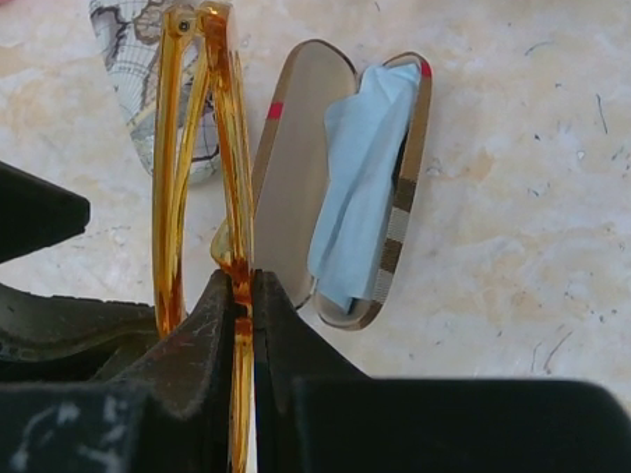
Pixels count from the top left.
Q: Give the depth of the point at (38,311) relative to the camera. I need it in inches. Use a full sentence.
A: Measured from the camera, the point at (38,311) is 4.0 inches away.
Q: Give the 3D distance separating the point at (28,338) and the point at (80,189). I need it in inches. Use a full sentence.
A: The point at (80,189) lies at a distance from the point at (28,338) of about 11.9 inches.
Q: Tell which is farther away: the point at (399,374) or the point at (45,318). Use a full sentence.
A: Comparing how far the point at (399,374) and the point at (45,318) are from the camera, the farther is the point at (399,374).
Q: Quick sanity check: the point at (602,320) more than 6.1 inches out from the camera?
A: Yep
Q: distance from camera to the point at (80,189)? I need it in inches. Use a full sentence.
A: From the lens, the point at (80,189) is about 14.4 inches away.
